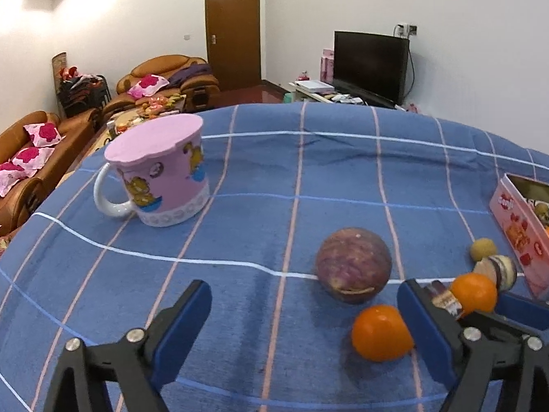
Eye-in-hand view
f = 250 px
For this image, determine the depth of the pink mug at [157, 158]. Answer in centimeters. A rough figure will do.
17

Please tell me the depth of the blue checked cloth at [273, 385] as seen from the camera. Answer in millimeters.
117

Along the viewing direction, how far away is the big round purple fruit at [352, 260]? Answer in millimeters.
142

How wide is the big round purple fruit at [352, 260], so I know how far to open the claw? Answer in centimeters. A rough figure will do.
5

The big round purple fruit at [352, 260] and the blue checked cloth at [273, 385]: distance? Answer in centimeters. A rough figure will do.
9

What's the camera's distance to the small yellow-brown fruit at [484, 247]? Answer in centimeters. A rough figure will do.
18

